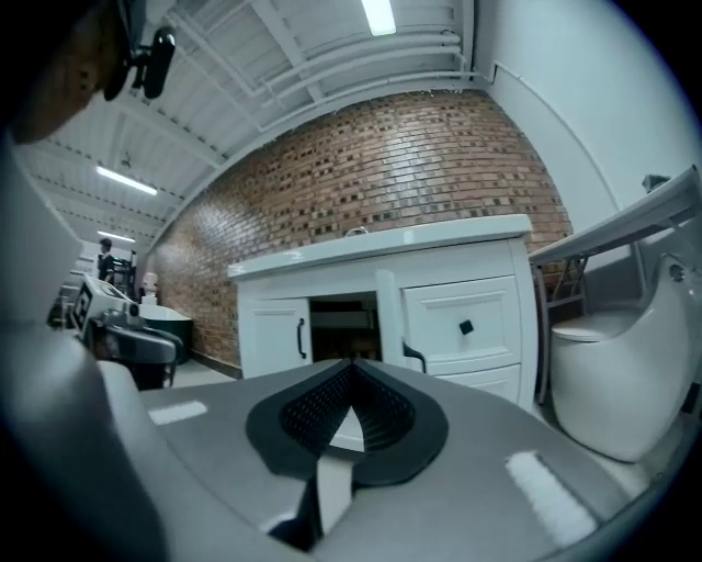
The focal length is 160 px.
Q1. Distance, the spot at (203,296) to the spot at (493,188) (metres)? Roughly is fine. Number only.
A1. 2.8

Q2. What distance is the spot at (271,227) from the camera at (metres)? Roughly is fine. Number only.
A2. 1.2

Q3. What distance is the spot at (307,148) from the camera at (metres)? Roughly is fine. Number only.
A3. 1.2

Q4. How far would I have to move to get from the spot at (229,358) to the spot at (271,227) in a straight line (metres)? Roughly is fine. Number only.
A4. 1.3

